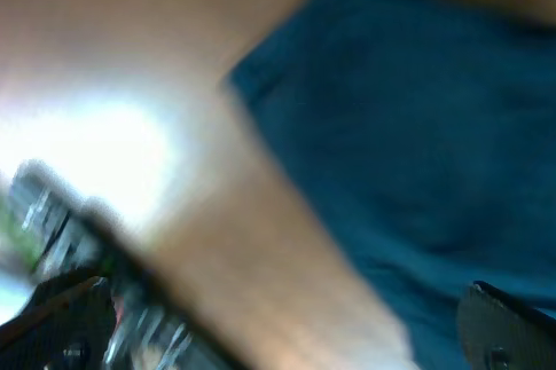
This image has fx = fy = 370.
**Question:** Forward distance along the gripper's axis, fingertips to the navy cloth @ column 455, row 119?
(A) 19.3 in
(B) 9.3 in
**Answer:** (B) 9.3 in

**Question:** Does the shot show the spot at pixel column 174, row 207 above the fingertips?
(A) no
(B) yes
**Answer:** (B) yes

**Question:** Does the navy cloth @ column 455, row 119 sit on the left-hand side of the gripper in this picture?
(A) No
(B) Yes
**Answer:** (A) No

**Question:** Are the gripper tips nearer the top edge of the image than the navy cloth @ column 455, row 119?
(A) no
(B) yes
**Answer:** (A) no

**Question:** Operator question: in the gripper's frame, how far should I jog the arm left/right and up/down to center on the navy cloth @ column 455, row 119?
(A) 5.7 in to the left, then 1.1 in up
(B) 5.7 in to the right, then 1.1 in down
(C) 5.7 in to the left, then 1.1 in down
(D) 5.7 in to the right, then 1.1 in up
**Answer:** (B) 5.7 in to the right, then 1.1 in down

